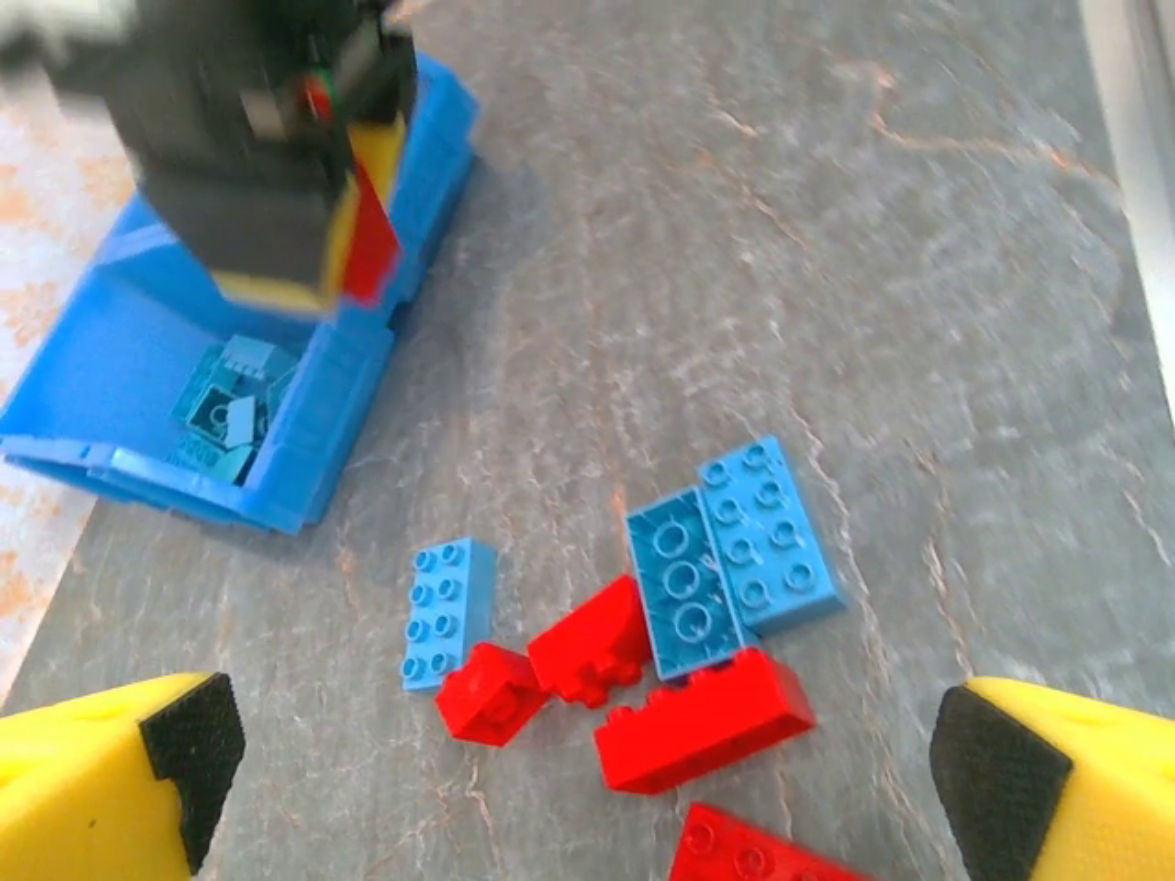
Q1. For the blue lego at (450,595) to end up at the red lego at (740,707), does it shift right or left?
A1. right

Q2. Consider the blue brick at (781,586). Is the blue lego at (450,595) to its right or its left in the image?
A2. left

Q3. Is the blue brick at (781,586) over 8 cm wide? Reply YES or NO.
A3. NO

